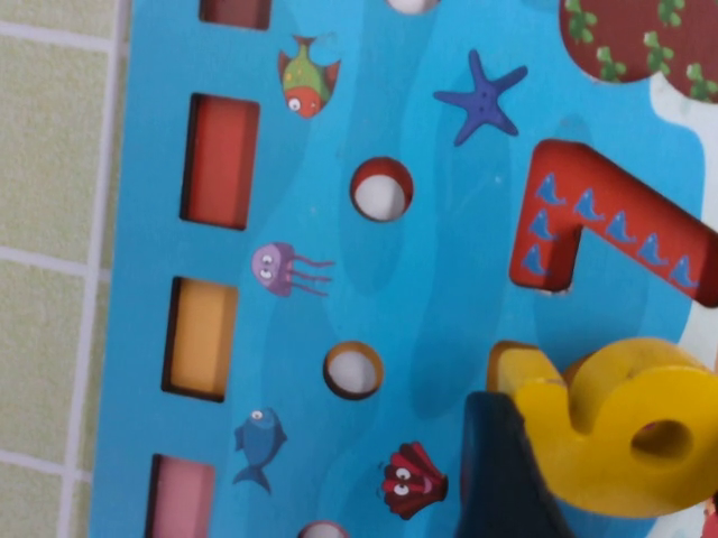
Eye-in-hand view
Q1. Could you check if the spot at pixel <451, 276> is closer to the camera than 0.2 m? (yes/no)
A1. Yes

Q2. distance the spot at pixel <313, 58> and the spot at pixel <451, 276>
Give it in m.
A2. 0.049 m

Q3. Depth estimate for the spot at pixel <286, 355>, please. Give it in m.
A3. 0.143 m

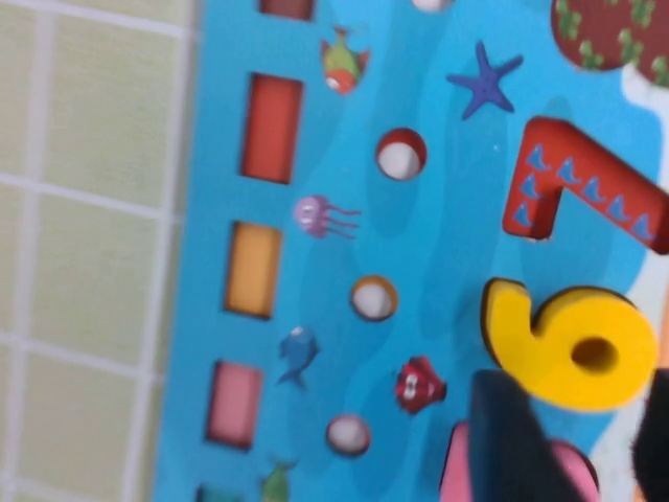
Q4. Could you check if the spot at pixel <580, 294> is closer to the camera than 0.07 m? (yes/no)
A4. No

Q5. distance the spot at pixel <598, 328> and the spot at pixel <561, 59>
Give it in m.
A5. 0.062 m

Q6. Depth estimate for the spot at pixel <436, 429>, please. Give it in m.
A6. 0.169 m

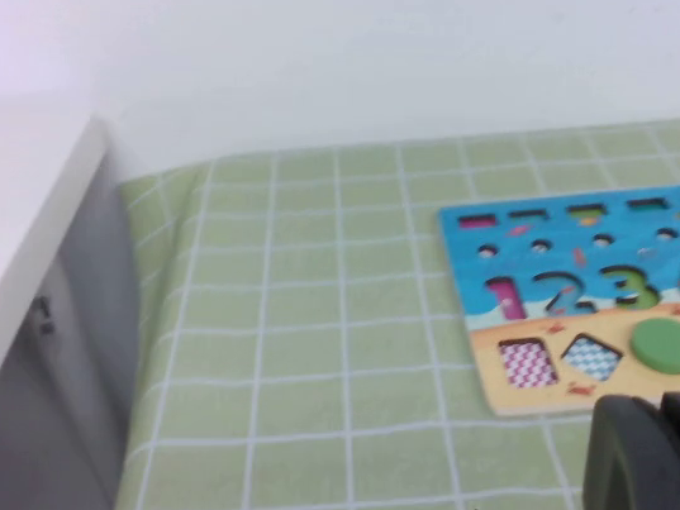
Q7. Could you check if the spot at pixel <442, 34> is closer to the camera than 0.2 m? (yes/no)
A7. No

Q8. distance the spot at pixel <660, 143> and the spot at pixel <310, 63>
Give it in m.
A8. 0.271 m

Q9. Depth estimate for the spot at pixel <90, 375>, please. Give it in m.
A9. 0.683 m

